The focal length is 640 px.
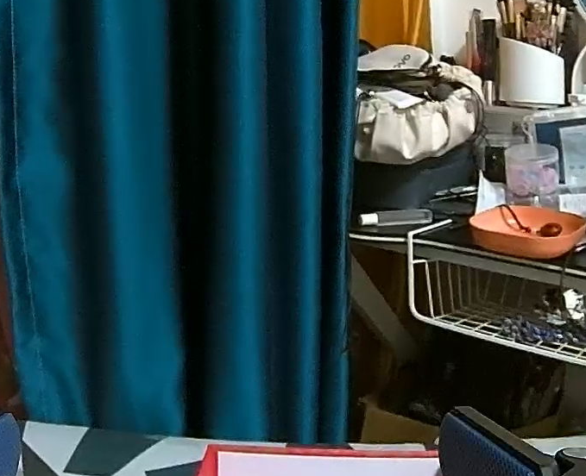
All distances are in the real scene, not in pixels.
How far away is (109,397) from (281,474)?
34.6 cm

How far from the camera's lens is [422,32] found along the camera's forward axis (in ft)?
4.436

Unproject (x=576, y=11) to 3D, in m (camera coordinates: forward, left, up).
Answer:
(1.134, -0.570, 0.449)

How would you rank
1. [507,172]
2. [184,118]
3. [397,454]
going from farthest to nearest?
[507,172]
[184,118]
[397,454]

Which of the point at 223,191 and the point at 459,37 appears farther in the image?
the point at 459,37

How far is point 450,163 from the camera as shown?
1.073 m

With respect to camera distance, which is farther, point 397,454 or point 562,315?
point 562,315

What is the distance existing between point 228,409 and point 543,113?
70.4cm

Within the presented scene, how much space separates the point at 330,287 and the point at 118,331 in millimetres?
348

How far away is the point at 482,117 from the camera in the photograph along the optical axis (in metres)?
1.107

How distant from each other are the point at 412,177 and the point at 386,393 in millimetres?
456

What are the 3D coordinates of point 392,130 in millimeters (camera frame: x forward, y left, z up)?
(976, -154, 166)

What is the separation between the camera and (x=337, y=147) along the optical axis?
939 millimetres

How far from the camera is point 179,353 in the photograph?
872 millimetres

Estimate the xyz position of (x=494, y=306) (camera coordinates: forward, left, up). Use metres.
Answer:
(0.926, -0.302, -0.100)

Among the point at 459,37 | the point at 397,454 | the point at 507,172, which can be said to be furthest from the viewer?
the point at 459,37

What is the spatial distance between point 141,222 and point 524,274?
1.656ft

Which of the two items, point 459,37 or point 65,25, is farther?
point 459,37

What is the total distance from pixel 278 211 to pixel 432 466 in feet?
1.381

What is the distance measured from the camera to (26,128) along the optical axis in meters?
0.708

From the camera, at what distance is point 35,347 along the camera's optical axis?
32.76 inches

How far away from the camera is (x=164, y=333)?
0.846 meters

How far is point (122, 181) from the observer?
2.436ft
